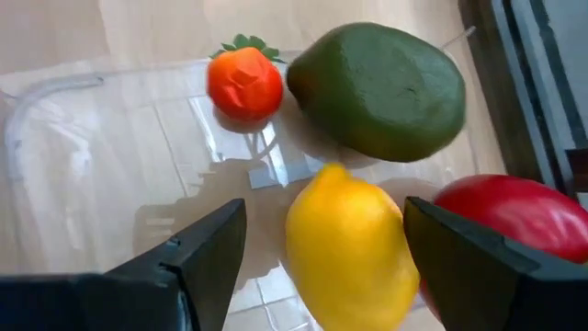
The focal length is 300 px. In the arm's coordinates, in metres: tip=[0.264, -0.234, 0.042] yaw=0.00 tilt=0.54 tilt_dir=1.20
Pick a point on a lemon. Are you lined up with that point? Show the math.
Lemon: at (344, 248)
Spot straight below the gripper: (320, 217)
Error right in the picture ≈ 0.006 m
Error up in the picture ≈ -0.010 m
Picture right, in the arm's axes = (cos(yaw), sin(yaw)) = (cos(0.00), sin(0.00)) = (1.000, 0.000)
Picture up, in the arm's axes = (-sin(yaw), cos(yaw)) = (0.000, 1.000)
Move = error right * picture right + error up * picture up = 0.006 * (1.000, 0.000) + (-0.010) * (0.000, 1.000) = (0.006, -0.010) m
Goal = tip + move = (0.264, -0.234) + (0.006, -0.010) = (0.270, -0.244) m
Distance to move = sqrt(0.006^2 + (-0.010)^2) = 0.012 m
Lined up (within 0.02 m)? 0.012 < 0.02, so yes
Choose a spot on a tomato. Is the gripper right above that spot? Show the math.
Tomato: at (244, 82)
Spot straight below the gripper: (320, 217)
Error right in the picture ≈ -0.029 m
Error up in the picture ≈ 0.052 m
Picture right, in the arm's axes = (cos(yaw), sin(yaw)) = (cos(0.00), sin(0.00)) = (1.000, 0.000)
Picture up, in the arm's axes = (-sin(yaw), cos(yaw)) = (0.000, 1.000)
Move = error right * picture right + error up * picture up = -0.029 * (1.000, 0.000) + 0.052 * (0.000, 1.000) = (-0.029, 0.052) m
Goal = tip + move = (0.264, -0.234) + (-0.029, 0.052) = (0.235, -0.182) m
Distance to move = sqrt((-0.029)^2 + 0.052^2) = 0.060 m
Lined up (within 0.02 m)? 0.060 >= 0.02, so no
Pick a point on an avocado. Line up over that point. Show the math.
Avocado: at (381, 90)
Spot straight below the gripper: (320, 217)
Error right in the picture ≈ 0.021 m
Error up in the picture ≈ 0.047 m
Picture right, in the arm's axes = (cos(yaw), sin(yaw)) = (cos(0.00), sin(0.00)) = (1.000, 0.000)
Picture up, in the arm's axes = (-sin(yaw), cos(yaw)) = (0.000, 1.000)
Move = error right * picture right + error up * picture up = 0.021 * (1.000, 0.000) + 0.047 * (0.000, 1.000) = (0.021, 0.047) m
Goal = tip + move = (0.264, -0.234) + (0.021, 0.047) = (0.285, -0.187) m
Distance to move = sqrt(0.021^2 + 0.047^2) = 0.051 m
Lined up to begin with (within 0.02 m)? 0.051 >= 0.02, so no
